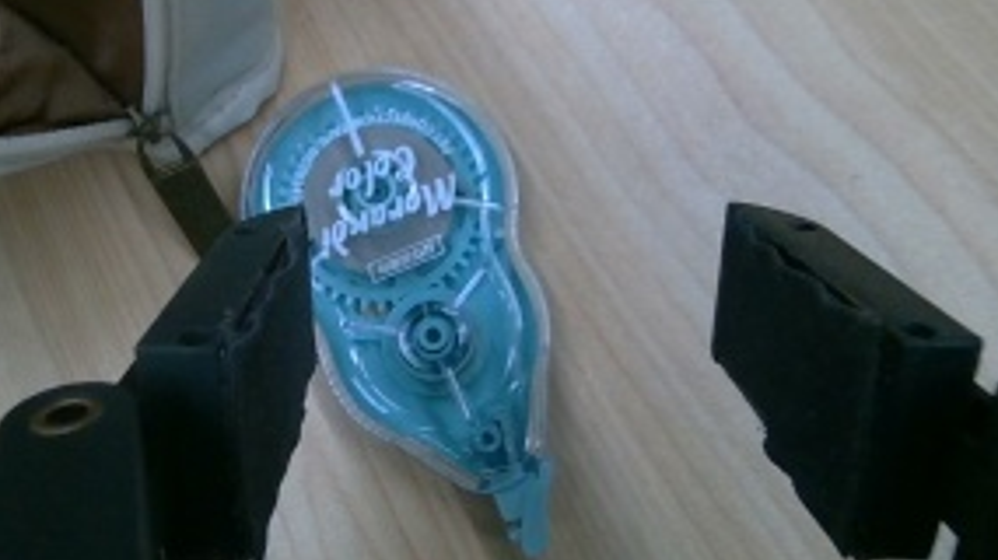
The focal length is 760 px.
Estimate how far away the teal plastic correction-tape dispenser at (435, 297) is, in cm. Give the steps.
True size ≈ 9.0 cm
Edge pixels: (327, 85), (548, 519)
Size in the image = √((548 − 327)² + (519 − 85)²) = 487 px
Depth = focal length × true size / size in the image = 760 × 9.0 / 487 = 14.0 cm
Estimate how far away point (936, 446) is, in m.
0.068
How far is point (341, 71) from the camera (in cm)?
16.2
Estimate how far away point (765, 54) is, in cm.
16.1
